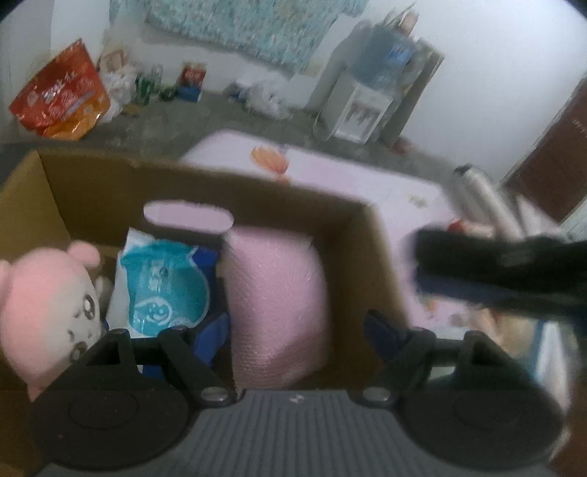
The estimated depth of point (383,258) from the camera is 18.3 cm.
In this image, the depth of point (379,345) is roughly 11.1 cm.
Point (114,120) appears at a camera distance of 94.4 cm.
